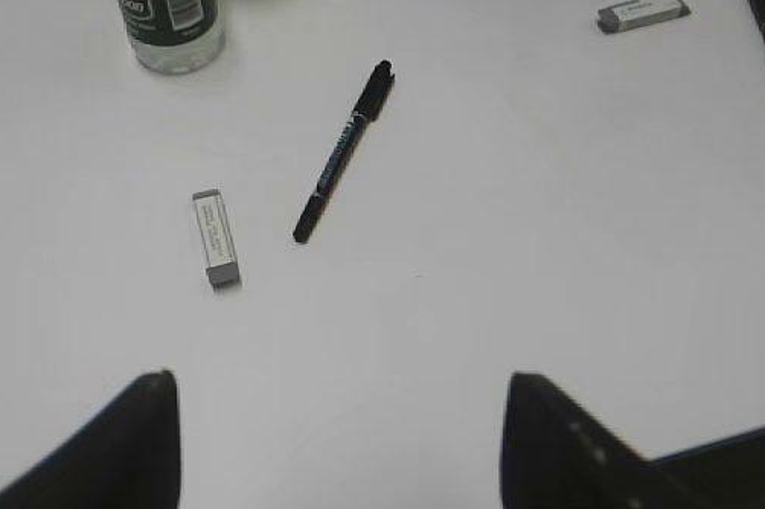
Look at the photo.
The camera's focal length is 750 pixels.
In the left-right direction, the eraser at (208, 203) is displaced from the claw by 6.7 cm to the left.
With the gripper as reference, the black pen at (371, 101) sits to the right.
In the gripper's forward direction, the gap from the tips to the black pen at (371, 101) measures 32.9 cm.
